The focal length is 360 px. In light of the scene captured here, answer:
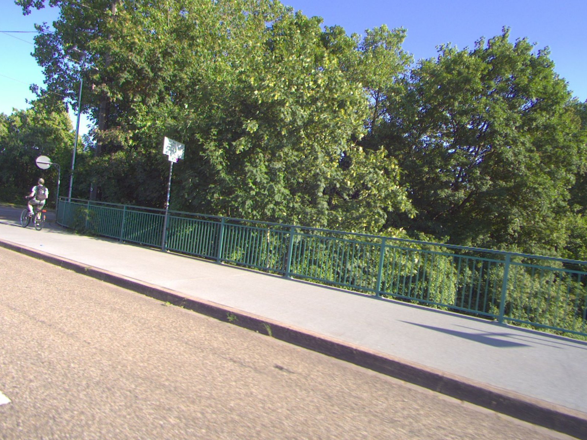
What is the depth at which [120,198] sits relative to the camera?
1714 centimetres

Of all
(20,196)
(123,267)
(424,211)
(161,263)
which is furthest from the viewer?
(20,196)

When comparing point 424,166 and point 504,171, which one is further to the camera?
point 504,171

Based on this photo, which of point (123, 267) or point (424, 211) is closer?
point (123, 267)

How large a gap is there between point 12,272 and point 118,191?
9.35 meters

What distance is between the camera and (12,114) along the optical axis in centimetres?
4302

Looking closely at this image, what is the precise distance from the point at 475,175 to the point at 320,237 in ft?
49.3

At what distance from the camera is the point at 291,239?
9302 mm

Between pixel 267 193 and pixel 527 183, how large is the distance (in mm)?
16068

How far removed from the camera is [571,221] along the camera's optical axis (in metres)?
21.6

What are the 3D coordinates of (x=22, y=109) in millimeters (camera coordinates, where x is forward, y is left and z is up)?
(41419, 30553, 12020)

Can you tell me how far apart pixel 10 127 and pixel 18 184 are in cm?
650

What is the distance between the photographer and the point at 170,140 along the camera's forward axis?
1297 centimetres

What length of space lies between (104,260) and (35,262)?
1.40 m

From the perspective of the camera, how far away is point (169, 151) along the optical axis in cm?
1159

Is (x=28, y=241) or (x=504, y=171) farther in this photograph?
(x=504, y=171)

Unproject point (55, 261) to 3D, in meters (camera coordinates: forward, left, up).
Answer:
(8.27, 5.42, -0.92)

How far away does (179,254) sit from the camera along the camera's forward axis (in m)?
11.6

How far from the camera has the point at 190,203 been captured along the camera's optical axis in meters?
13.1

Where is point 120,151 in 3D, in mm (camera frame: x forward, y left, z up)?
(18355, 8663, 3315)

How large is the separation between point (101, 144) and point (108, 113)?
5.09ft

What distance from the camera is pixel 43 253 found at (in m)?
8.80

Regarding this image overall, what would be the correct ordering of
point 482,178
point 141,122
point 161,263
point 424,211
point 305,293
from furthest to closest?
1. point 424,211
2. point 482,178
3. point 141,122
4. point 161,263
5. point 305,293
